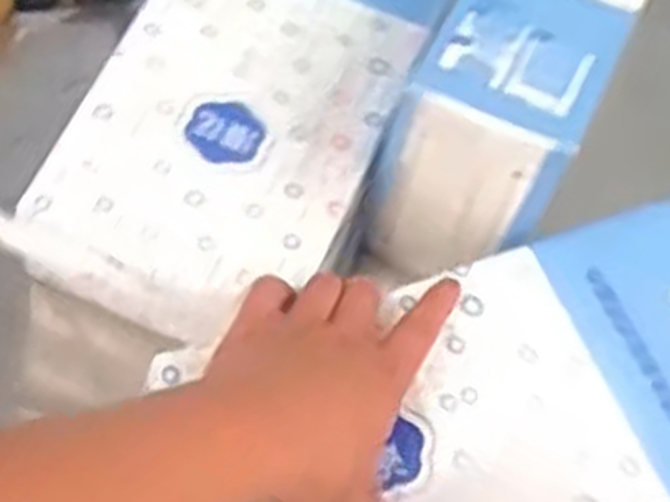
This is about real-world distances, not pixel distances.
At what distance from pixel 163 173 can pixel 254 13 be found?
0.123m

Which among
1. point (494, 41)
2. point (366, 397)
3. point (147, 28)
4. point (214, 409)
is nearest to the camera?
point (214, 409)

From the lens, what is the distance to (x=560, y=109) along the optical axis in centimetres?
61.3

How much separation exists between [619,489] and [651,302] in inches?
4.12

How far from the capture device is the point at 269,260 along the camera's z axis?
63.0 cm

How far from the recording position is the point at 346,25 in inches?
27.81

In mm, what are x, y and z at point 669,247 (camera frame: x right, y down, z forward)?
(175, -2, 656)

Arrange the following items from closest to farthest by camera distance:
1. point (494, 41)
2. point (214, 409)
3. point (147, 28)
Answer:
1. point (214, 409)
2. point (494, 41)
3. point (147, 28)

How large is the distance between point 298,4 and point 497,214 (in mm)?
178

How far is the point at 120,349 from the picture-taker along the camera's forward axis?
711 millimetres

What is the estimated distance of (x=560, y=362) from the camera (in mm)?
612

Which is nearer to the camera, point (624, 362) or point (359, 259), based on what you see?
point (624, 362)

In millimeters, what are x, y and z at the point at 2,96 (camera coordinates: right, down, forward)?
(-214, -100, 768)

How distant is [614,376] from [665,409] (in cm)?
2.8

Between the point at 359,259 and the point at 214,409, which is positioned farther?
the point at 359,259

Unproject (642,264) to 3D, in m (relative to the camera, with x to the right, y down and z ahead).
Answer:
(0.160, 0.007, 0.650)

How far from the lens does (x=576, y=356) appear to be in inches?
24.20

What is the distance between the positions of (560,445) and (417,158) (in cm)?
16.3

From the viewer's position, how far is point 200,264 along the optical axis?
62.6 centimetres

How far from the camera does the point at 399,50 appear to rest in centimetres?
70.0

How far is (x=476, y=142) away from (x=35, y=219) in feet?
0.753

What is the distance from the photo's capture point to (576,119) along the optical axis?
61.3 centimetres
